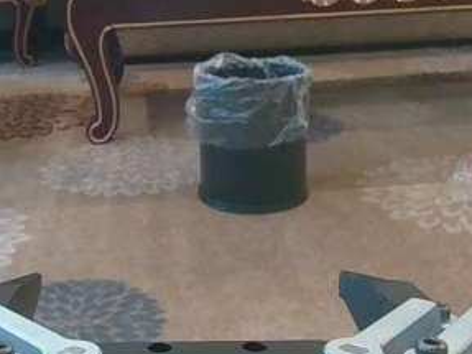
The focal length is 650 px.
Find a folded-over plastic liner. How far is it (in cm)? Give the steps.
Position in the image: (249, 102)
Opposite edges: (190, 99), (308, 104)
Span in pixels = √((308 − 190)² + (104 − 99)²) = 118 px
Physical span ≈ 21.8 cm
Distance from the camera = focal length × physical span / span in pixels = 650 × 21.8 / 118 = 120.1 cm
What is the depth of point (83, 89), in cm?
245.2
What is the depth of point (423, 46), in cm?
297.3
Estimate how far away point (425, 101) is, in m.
2.04
